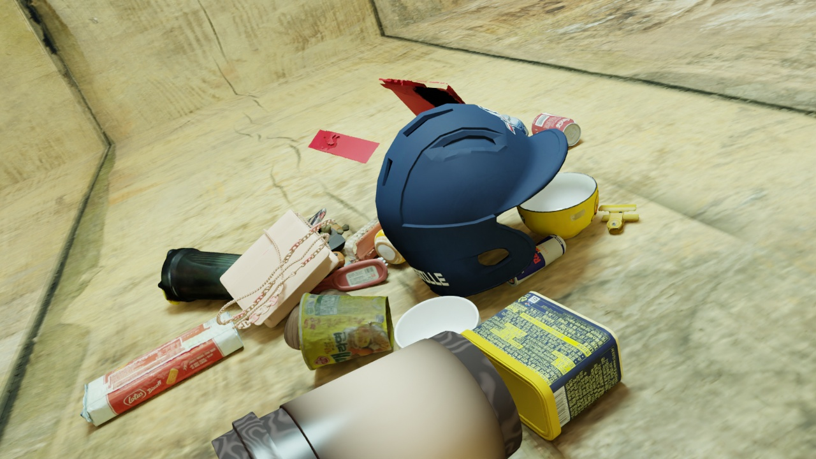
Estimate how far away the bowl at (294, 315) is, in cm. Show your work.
Opposite edges: (337, 290), (287, 345)
Real span ≈ 10.7 cm
Span in pixels = √((337 − 287)² + (345 − 290)²) = 74 px
Focal length ≈ 580 px
Depth = focal length × real span / span in pixels = 580 × 10.7 / 74 = 83.9 cm
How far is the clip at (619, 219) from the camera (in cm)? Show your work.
Opposite edges: (601, 219), (639, 219)
Real span ≈ 5.3 cm
Span in pixels = 639 − 601 = 38 px
Depth = focal length × real span / span in pixels = 580 × 5.3 / 38 = 80.9 cm
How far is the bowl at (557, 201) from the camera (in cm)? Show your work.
Opposite edges: (532, 231), (595, 180)
Real span ≈ 11.8 cm
Span in pixels = √((595 − 532)² + (231 − 180)²) = 81 px
Depth = focal length × real span / span in pixels = 580 × 11.8 / 81 = 84.5 cm
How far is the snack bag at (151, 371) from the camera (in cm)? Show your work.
Opposite edges: (80, 414), (236, 329)
Real span ≈ 25.6 cm
Span in pixels = √((236 − 80)² + (414 − 329)²) = 178 px
Depth = focal length × real span / span in pixels = 580 × 25.6 / 178 = 83.4 cm
